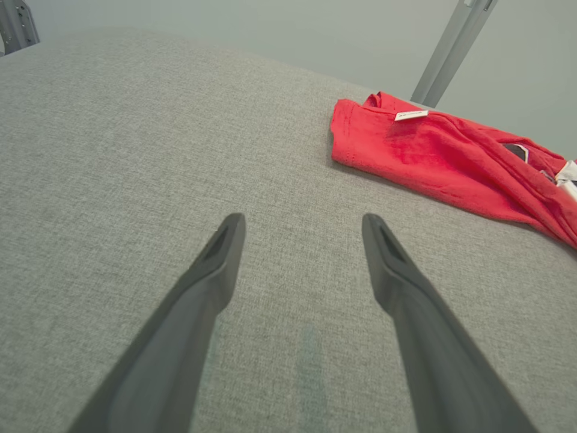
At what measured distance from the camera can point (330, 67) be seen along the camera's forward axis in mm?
670

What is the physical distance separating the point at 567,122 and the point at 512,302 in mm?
763

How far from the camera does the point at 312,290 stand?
0.532 ft

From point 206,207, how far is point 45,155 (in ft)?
0.367

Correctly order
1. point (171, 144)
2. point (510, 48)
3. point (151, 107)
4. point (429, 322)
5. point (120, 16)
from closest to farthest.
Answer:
point (429, 322), point (171, 144), point (151, 107), point (510, 48), point (120, 16)

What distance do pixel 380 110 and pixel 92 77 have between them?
0.886 ft

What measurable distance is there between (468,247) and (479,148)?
0.309ft

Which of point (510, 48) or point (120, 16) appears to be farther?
point (120, 16)

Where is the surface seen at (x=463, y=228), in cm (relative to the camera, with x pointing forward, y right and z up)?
(21.3, 13.0, -0.8)

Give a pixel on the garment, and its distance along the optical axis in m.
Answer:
(439, 157), 0.246 m

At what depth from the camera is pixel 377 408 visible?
134 millimetres

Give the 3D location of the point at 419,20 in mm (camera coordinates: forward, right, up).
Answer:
(571, 271, 407)

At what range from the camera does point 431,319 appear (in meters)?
0.066

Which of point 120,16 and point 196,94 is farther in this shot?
point 120,16

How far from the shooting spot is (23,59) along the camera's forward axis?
271 mm

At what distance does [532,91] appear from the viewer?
624 mm

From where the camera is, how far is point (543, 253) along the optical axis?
0.213m

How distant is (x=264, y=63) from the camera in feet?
1.176
